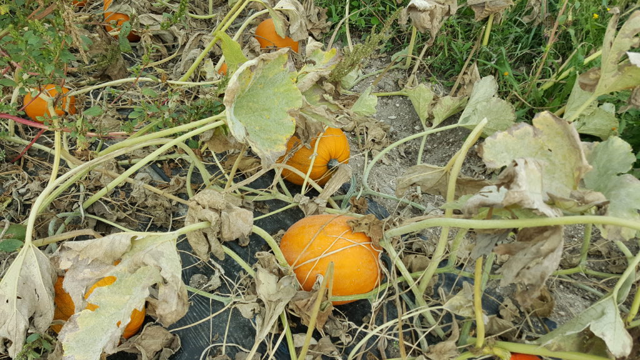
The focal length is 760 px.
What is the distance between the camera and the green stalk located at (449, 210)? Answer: approximately 165.2 centimeters
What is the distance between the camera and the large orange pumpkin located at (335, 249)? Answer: approximately 184.2 centimeters
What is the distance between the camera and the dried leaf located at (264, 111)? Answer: approximately 176.8 centimeters
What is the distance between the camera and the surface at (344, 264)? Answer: approximately 183.4 centimeters
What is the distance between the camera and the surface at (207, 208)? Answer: approximately 171.7 centimeters
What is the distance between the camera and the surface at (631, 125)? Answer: approximately 219.9 centimeters
